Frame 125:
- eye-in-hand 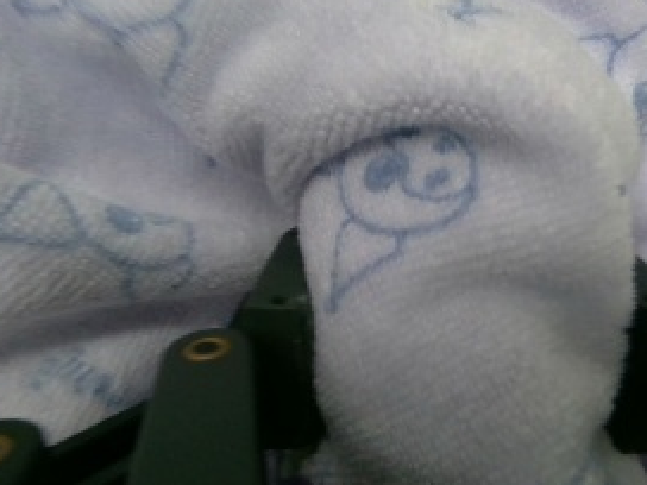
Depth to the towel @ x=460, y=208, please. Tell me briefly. It's 6.9 centimeters away.
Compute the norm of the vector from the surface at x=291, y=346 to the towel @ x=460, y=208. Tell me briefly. I get 3.2 centimeters.
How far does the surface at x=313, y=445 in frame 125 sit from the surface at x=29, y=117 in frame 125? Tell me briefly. ~8.8 centimeters
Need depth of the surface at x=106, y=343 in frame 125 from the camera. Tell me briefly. It's roughly 10.2 centimeters from the lens.
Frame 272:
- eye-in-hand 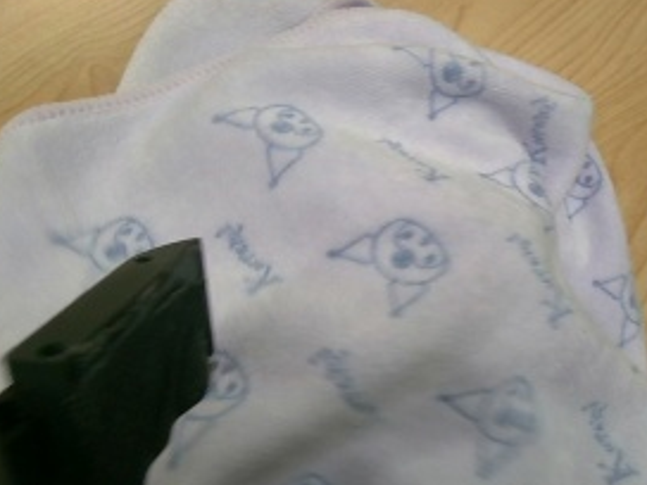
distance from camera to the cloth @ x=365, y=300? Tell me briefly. Approximately 13.0 centimeters.
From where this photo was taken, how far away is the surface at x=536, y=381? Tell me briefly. It's about 12.9 centimeters away.
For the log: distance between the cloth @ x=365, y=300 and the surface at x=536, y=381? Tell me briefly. Somewhere around 5.0 centimeters.
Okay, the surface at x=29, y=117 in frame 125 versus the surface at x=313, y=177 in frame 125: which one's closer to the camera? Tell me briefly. The surface at x=313, y=177 in frame 125, it seems.
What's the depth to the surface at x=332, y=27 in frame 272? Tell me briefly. 17.1 centimeters from the camera.
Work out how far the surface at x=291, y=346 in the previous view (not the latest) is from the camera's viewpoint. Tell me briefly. Approximately 7.9 centimeters.
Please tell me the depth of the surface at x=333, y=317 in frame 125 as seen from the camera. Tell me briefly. 7.8 centimeters from the camera.
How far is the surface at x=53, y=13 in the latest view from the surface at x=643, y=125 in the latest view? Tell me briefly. Close to 25.4 centimeters.
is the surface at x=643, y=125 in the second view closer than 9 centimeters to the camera no
